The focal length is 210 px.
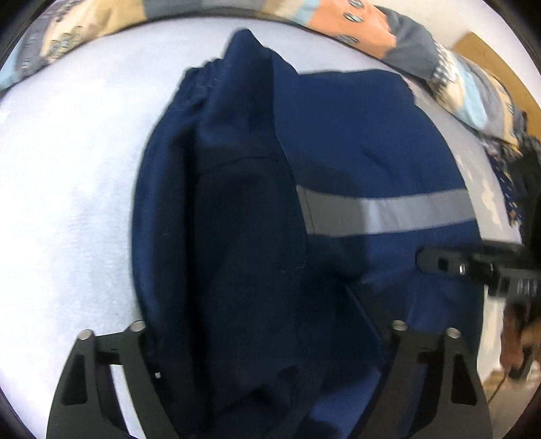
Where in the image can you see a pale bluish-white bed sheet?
(68,203)

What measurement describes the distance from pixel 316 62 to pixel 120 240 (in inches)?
11.66

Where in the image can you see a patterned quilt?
[456, 78]

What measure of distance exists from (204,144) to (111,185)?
7.6cm

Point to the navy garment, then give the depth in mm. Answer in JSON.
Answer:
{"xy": [355, 142], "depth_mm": 143}

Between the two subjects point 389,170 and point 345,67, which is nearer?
point 389,170

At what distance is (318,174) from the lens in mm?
127

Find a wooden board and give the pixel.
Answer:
[490,54]

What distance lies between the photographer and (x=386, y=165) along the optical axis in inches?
5.61

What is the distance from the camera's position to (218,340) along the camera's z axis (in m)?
0.077

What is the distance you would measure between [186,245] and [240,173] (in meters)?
0.044

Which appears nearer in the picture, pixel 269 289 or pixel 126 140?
pixel 269 289

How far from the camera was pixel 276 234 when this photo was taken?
0.099 meters

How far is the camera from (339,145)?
0.139 m

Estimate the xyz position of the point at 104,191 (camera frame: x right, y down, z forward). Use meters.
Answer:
(-0.112, -0.024, 0.109)

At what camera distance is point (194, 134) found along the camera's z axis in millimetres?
99

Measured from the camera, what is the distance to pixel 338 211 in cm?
12.4

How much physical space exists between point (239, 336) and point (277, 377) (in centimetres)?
2.8

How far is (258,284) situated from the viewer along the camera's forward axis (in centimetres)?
9.0

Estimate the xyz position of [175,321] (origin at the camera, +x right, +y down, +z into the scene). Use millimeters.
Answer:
(-38, 38, 72)

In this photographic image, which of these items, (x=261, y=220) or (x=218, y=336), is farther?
(x=261, y=220)
